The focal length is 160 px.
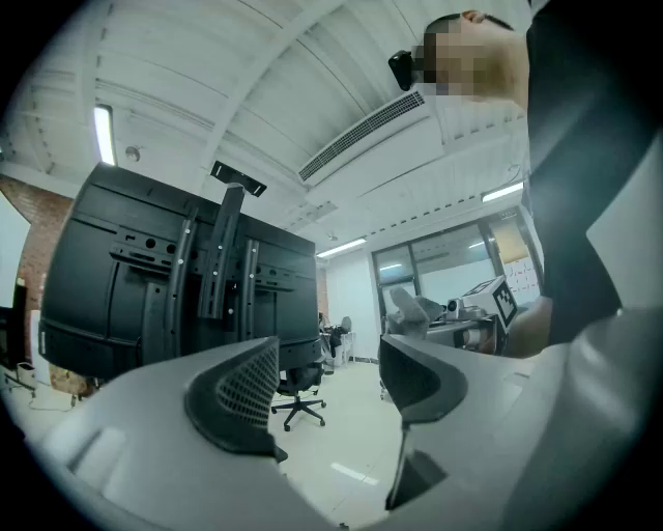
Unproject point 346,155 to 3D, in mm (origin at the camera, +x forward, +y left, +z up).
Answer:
(1335, -158, 1034)

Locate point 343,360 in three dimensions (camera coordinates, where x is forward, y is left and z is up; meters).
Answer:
(3.187, -0.299, -2.213)

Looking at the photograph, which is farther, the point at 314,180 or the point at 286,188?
the point at 286,188

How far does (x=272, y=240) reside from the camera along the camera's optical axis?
0.761 metres

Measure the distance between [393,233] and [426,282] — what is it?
135.0cm

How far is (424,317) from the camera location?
0.423 feet

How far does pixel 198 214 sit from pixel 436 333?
30.70 inches

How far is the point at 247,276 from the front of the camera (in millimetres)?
479

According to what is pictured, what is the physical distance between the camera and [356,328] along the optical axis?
3.636 meters

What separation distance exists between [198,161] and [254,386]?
2.250m

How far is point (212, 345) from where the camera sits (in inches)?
16.08

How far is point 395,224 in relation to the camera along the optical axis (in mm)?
3316

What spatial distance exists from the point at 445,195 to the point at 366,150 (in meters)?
1.998

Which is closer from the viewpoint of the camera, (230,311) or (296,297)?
(230,311)

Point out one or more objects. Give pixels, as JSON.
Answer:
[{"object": "floor", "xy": [347, 440]}]

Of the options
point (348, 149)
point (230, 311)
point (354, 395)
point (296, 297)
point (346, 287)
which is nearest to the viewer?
point (230, 311)

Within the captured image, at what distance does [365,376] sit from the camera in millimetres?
2493

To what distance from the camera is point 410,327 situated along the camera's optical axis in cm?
13.7
